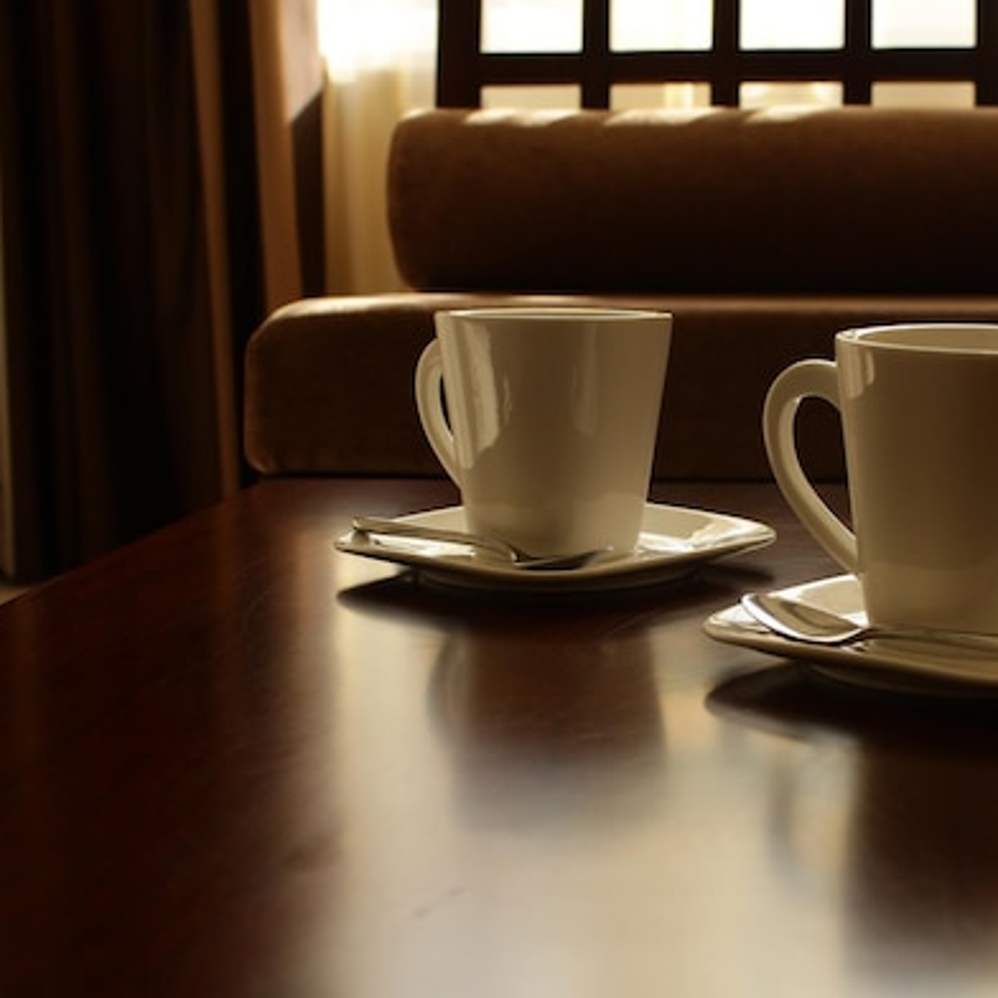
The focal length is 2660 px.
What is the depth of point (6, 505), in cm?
250.9
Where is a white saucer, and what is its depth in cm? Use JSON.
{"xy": [994, 673], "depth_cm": 71.0}
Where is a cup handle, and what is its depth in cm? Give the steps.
Location: (787, 454)
Edges: (787, 367), (846, 569)
Apparent size = sqrt((846 - 787)**2 + (569 - 367)**2) = 210 px
True size ~ 6.3 cm
Distance = focal length * true size / apparent size = 2660 * 6.3 / 210 = 79.8 cm
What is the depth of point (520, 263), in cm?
215.3
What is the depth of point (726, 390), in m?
1.75
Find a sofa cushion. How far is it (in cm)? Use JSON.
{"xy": [726, 378], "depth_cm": 174.8}
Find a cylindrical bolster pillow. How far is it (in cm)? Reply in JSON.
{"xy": [785, 197], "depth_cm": 211.3}
